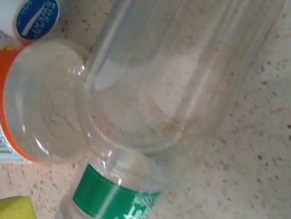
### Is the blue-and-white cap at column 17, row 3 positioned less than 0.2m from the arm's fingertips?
yes

